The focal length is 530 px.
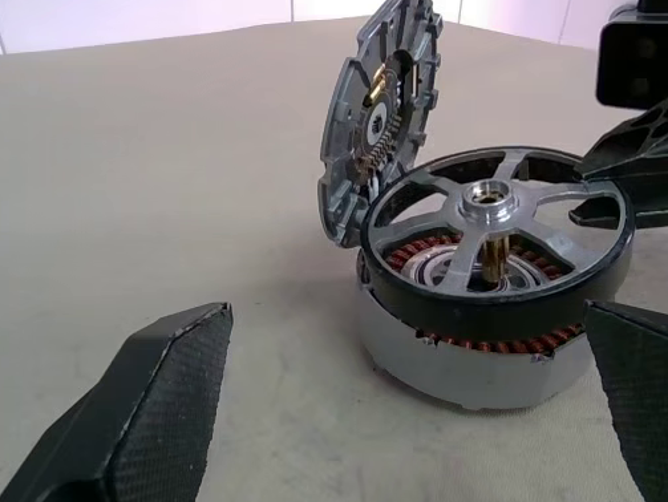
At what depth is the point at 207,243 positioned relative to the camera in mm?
231

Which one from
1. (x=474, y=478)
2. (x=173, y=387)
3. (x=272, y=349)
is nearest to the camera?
(x=173, y=387)

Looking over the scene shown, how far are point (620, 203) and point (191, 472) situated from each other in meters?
0.135

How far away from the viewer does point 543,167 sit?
6.98 inches

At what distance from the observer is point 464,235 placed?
0.159 m

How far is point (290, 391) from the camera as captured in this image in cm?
16.3

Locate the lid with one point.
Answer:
(376, 110)

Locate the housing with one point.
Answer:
[482, 348]

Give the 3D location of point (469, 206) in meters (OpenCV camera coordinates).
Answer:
(0.041, -0.013, 0.160)

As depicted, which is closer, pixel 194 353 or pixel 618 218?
pixel 194 353

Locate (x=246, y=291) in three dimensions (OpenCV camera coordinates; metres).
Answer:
(-0.034, 0.016, 0.204)

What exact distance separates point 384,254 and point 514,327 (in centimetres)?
4.7

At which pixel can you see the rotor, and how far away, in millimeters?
[497,235], 155 millimeters

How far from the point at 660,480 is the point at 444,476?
69 mm

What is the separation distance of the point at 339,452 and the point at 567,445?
6.4 centimetres

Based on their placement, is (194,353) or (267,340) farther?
(267,340)

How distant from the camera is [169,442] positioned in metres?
0.071

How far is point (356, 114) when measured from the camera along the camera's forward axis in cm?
14.6

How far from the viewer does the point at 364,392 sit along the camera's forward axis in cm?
16.2

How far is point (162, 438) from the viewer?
69 millimetres
